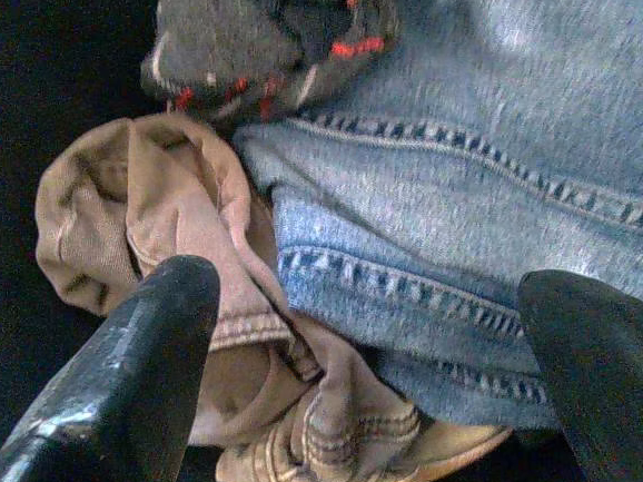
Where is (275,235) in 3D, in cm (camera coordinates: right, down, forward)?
(-1.6, -0.2, 15.8)

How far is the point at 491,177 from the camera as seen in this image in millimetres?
157

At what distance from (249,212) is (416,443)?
103 mm

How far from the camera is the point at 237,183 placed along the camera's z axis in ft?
0.521

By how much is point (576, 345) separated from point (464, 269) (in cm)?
6.8

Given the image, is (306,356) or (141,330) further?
(306,356)

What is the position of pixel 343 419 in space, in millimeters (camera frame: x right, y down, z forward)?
(7, 54, 138)

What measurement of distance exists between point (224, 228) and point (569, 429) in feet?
0.355

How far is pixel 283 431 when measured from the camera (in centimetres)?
14.8

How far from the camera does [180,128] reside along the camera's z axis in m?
0.165

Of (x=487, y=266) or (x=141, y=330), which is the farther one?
(x=487, y=266)

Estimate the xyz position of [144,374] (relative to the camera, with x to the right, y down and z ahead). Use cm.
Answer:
(-2.5, 1.9, 6.3)

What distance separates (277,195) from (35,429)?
0.118 meters

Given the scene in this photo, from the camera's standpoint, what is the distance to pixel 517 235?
0.499ft

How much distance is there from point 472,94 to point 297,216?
0.080 metres

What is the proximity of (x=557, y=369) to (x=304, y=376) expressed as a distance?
0.084 m

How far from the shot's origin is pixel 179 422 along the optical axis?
7.5 centimetres

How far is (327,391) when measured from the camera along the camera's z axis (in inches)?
5.51

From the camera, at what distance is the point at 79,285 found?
151mm

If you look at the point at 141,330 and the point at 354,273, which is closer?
the point at 141,330

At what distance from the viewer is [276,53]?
5.72 inches
